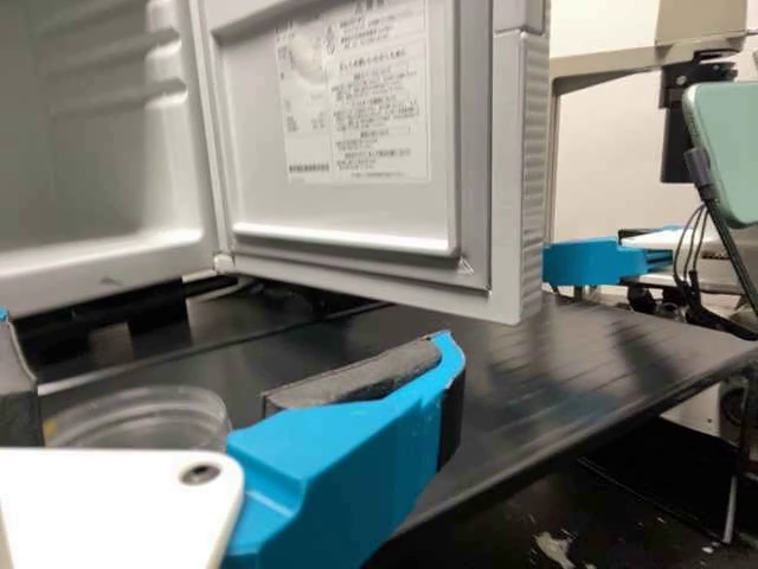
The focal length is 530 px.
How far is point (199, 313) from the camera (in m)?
0.535
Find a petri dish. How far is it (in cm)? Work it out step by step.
Pixel: (180, 417)
Edges: (55, 415), (228, 419)
Size in the image = √((228 − 55)² + (419 − 415)²) = 173 px
Actual size ≈ 9.3 cm
Distance = focal length × actual size / size in the image = 530 × 9.3 / 173 = 28.5 cm
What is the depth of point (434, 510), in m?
0.219
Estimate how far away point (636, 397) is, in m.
0.300
